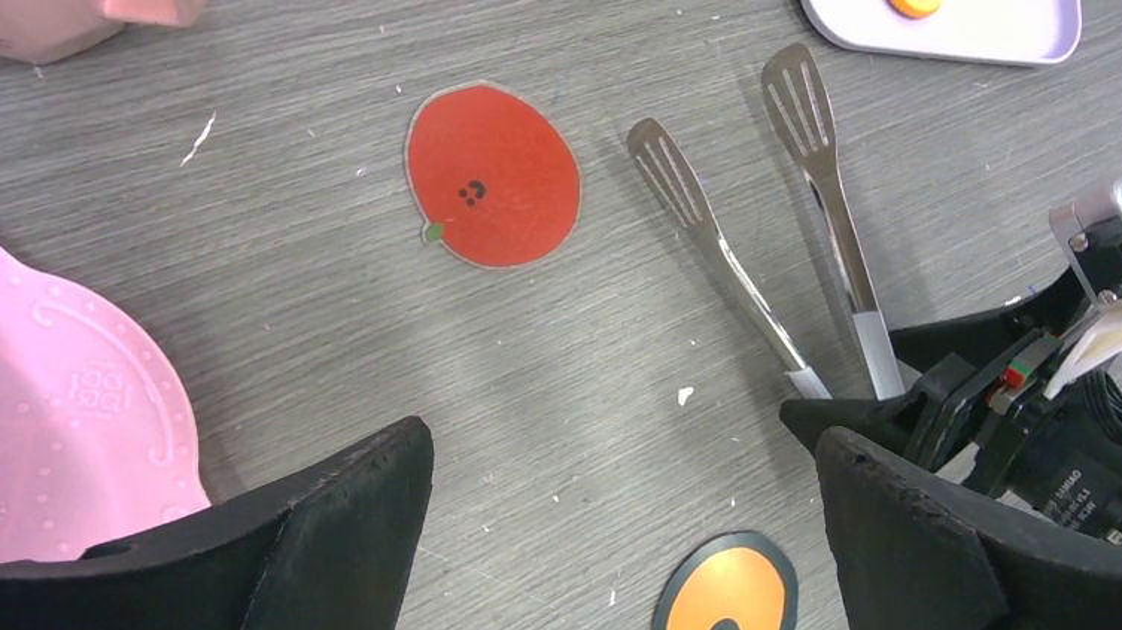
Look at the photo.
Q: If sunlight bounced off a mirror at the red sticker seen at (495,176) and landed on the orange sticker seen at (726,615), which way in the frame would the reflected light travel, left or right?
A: Right
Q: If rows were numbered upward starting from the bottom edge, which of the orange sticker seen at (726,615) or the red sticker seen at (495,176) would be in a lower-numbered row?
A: The orange sticker
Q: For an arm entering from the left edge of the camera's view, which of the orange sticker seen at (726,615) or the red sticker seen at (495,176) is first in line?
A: The red sticker
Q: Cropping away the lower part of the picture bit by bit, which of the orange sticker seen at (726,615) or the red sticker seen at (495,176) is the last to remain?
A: The red sticker
